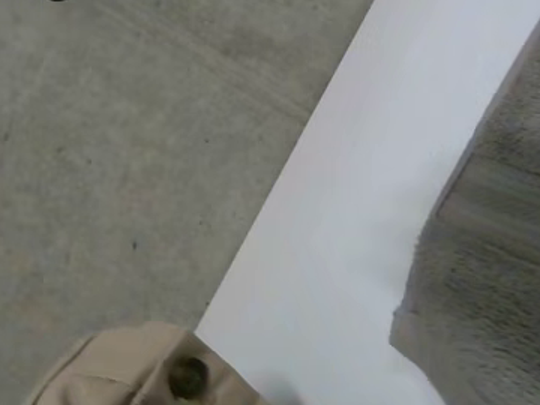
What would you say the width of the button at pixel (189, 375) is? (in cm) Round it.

2 cm.

